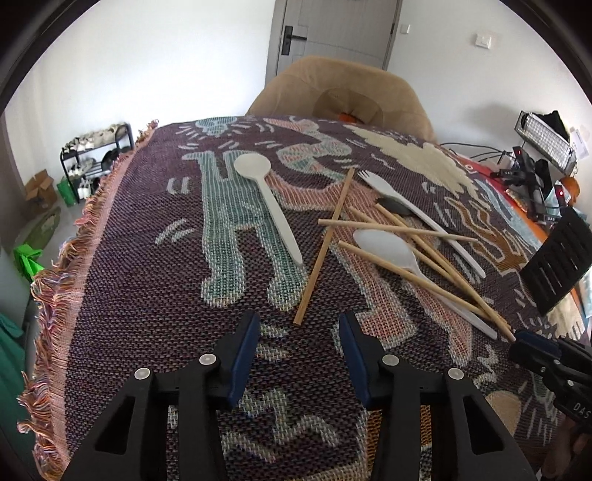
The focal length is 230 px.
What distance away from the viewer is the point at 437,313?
0.455 feet

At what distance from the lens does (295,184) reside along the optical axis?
0.714 ft

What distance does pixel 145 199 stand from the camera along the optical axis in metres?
0.177

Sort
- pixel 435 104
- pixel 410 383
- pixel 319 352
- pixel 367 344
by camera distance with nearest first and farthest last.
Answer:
pixel 410 383 → pixel 367 344 → pixel 319 352 → pixel 435 104

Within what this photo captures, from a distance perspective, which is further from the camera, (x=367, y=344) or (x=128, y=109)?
(x=128, y=109)

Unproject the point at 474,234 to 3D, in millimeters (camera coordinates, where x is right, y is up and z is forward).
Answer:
(217, 29, 217)

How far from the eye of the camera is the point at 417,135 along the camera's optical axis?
1.705ft

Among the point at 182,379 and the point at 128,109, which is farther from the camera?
the point at 128,109

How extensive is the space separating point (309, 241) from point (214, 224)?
7.4 centimetres

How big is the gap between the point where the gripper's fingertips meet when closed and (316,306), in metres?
0.013

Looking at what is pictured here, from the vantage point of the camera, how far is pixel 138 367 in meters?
0.091

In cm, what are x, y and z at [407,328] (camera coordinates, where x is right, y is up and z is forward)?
(7.1, -4.6, 13.0)

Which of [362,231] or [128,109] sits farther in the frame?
[128,109]

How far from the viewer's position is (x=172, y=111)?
114.5 centimetres

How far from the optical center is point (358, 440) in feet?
0.277

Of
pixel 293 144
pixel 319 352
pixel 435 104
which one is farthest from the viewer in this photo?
pixel 435 104

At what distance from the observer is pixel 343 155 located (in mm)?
282

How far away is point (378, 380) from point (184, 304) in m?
0.112

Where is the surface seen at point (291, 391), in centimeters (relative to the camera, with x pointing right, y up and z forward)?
(-0.3, -6.7, 10.0)

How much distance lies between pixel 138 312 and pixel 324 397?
117mm

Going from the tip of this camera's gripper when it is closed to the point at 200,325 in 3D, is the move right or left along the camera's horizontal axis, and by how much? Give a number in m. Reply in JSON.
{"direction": "left", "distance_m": 0.055}

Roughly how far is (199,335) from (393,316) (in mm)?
119

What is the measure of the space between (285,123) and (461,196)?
12.50 inches

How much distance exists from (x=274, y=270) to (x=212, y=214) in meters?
0.075

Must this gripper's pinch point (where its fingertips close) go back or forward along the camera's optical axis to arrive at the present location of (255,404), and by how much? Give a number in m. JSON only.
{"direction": "back", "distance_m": 0.037}

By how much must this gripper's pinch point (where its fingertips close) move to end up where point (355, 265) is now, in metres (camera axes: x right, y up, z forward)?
(0.041, 0.029, 0.028)

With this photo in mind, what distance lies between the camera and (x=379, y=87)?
0.513 m
